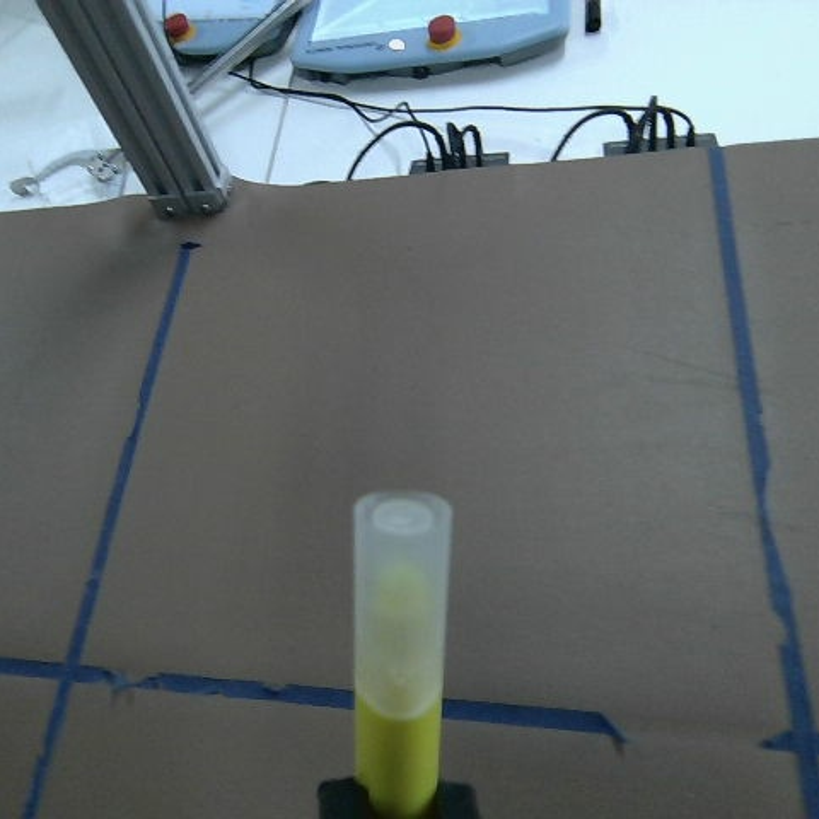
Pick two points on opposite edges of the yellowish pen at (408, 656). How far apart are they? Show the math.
Actual size ≈ 1.7 cm
Endpoints: (355, 656), (442, 656)
Size in pixels = 442 - 355 = 87 px
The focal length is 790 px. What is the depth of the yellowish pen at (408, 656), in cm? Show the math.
Distance = focal length × actual size / size in pixels = 790 × 1.7 / 87 = 15.4 cm
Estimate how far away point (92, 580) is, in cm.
51.5
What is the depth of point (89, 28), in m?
0.524
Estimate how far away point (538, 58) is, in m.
0.829
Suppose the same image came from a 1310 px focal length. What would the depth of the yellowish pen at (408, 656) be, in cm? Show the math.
Distance = focal length × actual size / size in pixels = 1310 × 1.7 / 87 = 25.6 cm
